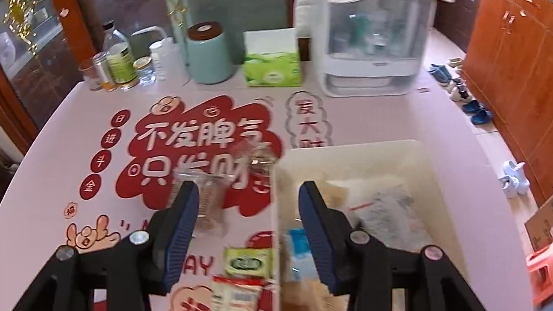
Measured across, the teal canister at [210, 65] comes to 10 cm.
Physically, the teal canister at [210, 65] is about 15 cm in length.
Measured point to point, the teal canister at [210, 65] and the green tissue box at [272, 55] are 15 cm apart.
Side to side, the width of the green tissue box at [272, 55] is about 13 cm.
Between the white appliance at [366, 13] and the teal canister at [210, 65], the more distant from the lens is the teal canister.
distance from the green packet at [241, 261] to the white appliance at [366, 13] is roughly 48 cm
